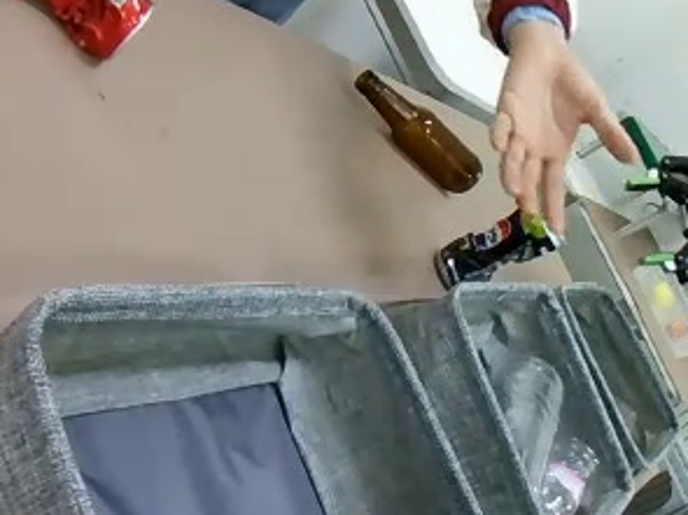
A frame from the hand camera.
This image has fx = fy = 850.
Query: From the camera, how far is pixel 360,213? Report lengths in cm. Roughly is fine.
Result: 79 centimetres
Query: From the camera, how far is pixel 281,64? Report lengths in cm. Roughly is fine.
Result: 81 centimetres
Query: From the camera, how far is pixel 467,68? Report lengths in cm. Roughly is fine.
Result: 143 centimetres
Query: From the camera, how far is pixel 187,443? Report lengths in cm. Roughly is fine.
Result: 45 centimetres
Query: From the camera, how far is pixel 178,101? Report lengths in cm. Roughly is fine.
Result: 64 centimetres
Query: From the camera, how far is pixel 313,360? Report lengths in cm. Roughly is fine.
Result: 55 centimetres
